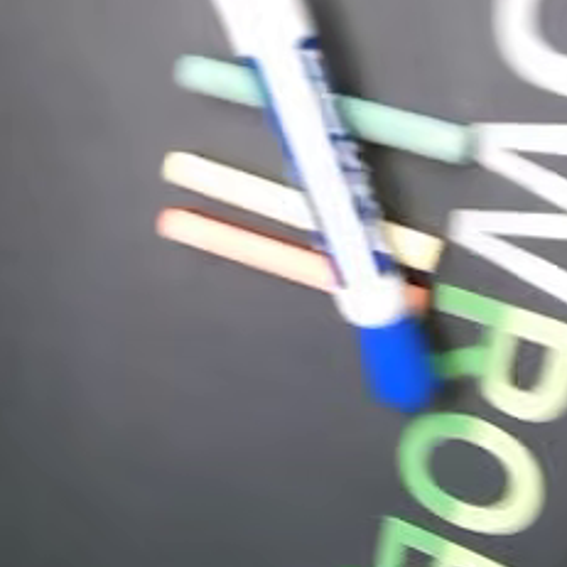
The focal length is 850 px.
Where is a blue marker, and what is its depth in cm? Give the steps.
Location: (330, 182)
Opposite edges: (304, 202), (370, 175)
Span in the image = sqrt((370 - 304)^2 + (202 - 175)^2) = 71 px
Physical span: about 1.8 cm
Distance = focal length * physical span / span in the image = 850 * 1.8 / 71 = 21.5 cm
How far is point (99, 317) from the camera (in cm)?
29.1
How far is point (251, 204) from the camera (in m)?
0.24
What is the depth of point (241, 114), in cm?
24.3
